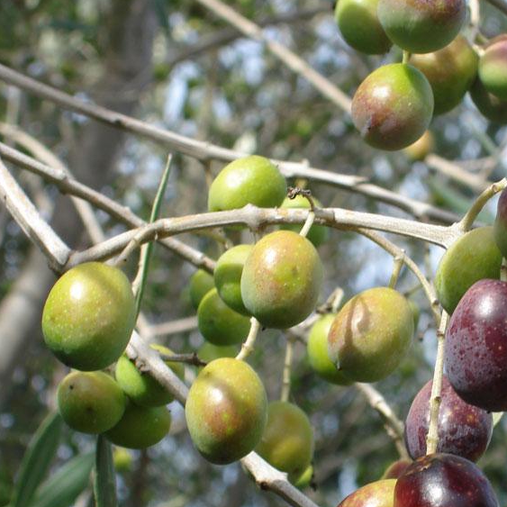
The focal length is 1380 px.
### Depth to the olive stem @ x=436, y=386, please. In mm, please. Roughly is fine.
about 231 millimetres

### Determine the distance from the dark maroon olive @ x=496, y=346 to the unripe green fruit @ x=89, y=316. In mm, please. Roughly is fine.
about 74 millimetres

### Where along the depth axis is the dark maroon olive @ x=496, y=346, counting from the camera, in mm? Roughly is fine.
about 223 millimetres

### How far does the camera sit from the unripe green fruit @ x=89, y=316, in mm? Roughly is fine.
about 246 millimetres

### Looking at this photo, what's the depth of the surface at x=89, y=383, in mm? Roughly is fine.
about 270 millimetres

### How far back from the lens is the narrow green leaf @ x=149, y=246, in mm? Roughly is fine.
about 280 millimetres

